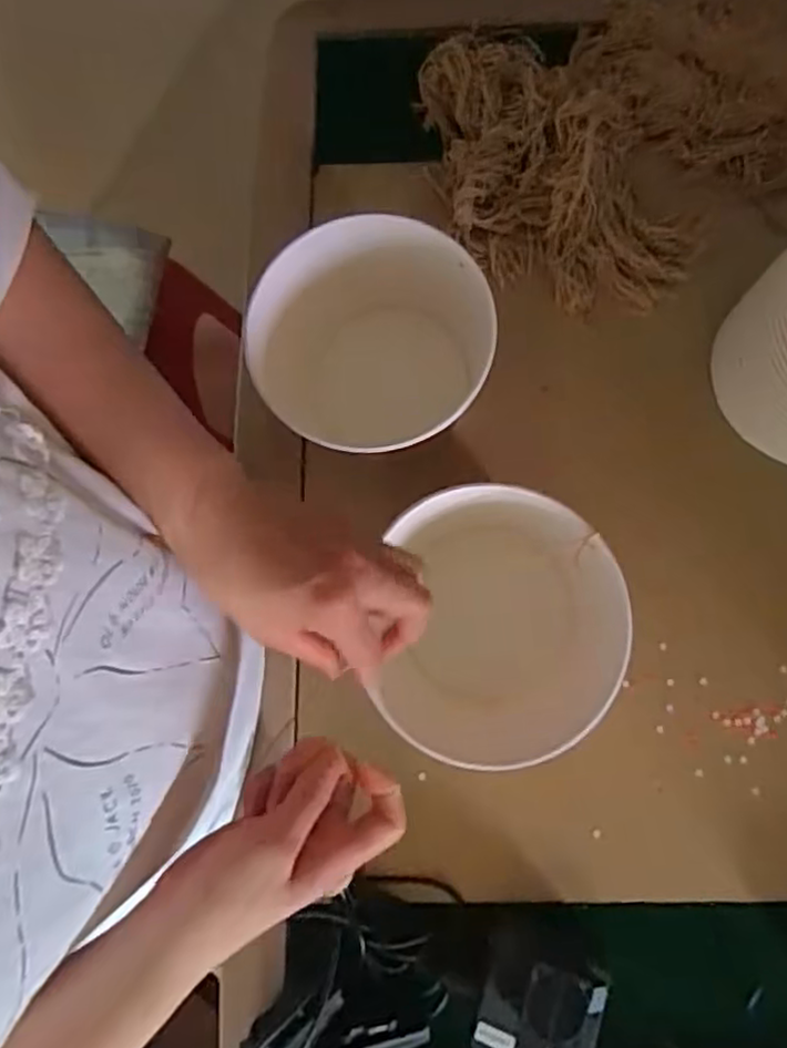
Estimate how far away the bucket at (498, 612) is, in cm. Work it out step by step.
Opposite edges: (498, 484), (498, 774)
Real size ~ 19.2 cm
Apparent size = 774 - 484 = 290 px
Focal length ~ 710 px
Depth = focal length * real size / apparent size = 710 * 19.2 / 290 = 47.0 cm
